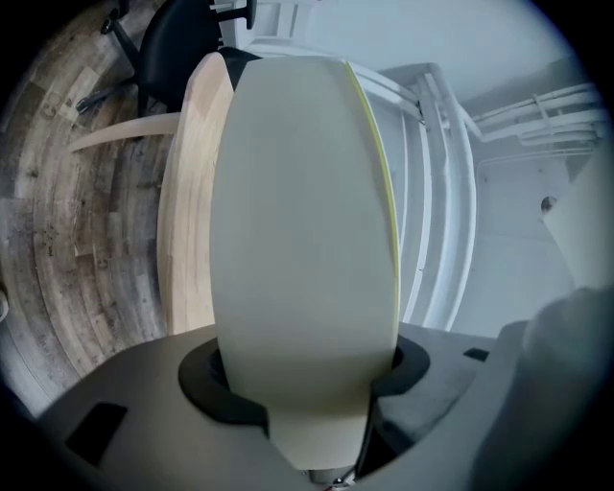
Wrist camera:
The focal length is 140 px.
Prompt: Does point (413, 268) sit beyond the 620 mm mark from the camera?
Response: Yes.

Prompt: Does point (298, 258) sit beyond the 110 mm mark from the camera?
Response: No.

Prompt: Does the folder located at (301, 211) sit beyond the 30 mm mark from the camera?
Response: Yes.

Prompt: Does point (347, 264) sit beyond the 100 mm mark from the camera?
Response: No.

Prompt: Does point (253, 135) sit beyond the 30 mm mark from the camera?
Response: Yes.

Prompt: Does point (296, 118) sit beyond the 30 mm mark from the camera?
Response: Yes.

